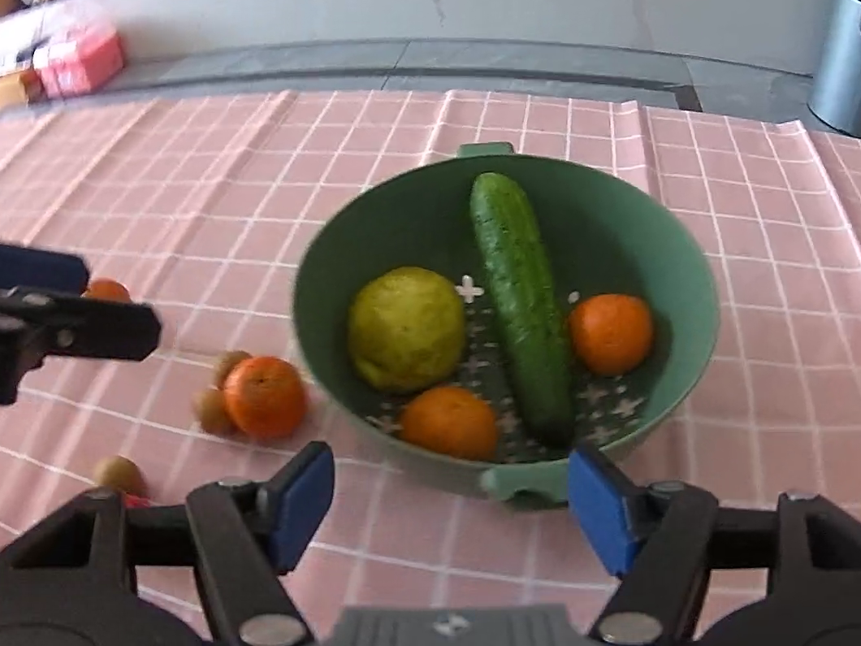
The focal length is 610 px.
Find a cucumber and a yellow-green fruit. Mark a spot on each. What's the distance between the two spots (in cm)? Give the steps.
Cucumber: pixel (520, 305), depth ≈ 29.9 cm
Yellow-green fruit: pixel (406, 329), depth ≈ 28.3 cm
Offset across the image ≈ 5.6 cm
Depth offset = 29.9 − 28.3 = 1.6 cm
Straight-line distance = √(offset across the image² + depth offset²) = √(5.6² + 1.6²) = 5.8 cm
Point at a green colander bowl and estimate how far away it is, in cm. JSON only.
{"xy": [686, 260], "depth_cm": 28.3}
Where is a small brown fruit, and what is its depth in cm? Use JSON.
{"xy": [119, 475], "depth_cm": 27.3}
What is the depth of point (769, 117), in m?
1.304
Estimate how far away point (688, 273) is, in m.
0.281
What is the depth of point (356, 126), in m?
0.530
